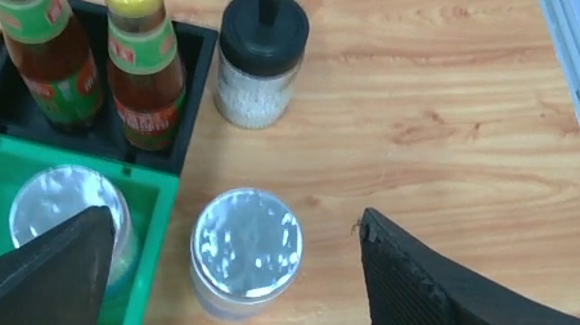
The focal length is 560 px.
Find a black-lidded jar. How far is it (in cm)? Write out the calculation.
Pixel: (266, 23)
Edges: (221, 49), (301, 62)
Apparent size = √((301 - 221)² + (62 - 49)²) = 81 px
True size ≈ 5.7 cm
Distance from the camera = focal length · true size / apparent size = 560 · 5.7 / 81 = 39.4 cm
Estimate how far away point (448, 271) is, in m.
0.097
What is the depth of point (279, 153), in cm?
46.8
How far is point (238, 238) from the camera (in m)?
0.285
